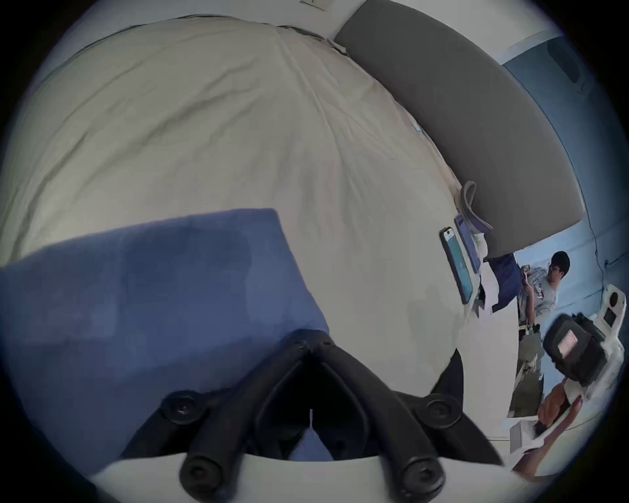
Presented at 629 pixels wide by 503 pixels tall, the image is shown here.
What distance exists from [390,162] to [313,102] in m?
0.17

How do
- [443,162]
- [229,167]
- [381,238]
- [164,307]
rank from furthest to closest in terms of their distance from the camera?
[443,162] → [381,238] → [229,167] → [164,307]

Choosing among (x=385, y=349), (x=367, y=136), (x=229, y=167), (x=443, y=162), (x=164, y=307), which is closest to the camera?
(x=164, y=307)

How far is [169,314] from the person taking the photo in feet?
0.31

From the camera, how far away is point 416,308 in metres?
0.21

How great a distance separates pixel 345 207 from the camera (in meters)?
0.19

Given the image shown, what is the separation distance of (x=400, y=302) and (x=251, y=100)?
1.005 feet

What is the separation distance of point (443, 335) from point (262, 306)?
0.922 feet

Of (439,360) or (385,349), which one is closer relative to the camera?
(385,349)

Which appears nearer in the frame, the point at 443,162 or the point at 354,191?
the point at 354,191

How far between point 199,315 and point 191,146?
14.1 centimetres

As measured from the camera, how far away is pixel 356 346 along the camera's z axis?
0.495 ft

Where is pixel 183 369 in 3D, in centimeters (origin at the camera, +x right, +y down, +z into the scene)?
(-8.6, 7.7, 8.6)

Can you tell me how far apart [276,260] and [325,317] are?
6.0 centimetres

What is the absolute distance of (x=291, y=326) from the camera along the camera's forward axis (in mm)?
129

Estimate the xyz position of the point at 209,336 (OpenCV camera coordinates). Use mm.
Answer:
(-70, 56, 103)

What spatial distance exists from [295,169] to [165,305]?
6.35 inches

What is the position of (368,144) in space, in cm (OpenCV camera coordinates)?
(8.9, -17.9, 27.0)

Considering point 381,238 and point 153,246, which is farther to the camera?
point 381,238

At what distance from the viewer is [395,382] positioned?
0.16 meters

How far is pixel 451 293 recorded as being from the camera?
0.915 ft

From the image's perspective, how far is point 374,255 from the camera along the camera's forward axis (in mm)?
194

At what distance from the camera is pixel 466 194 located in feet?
1.48
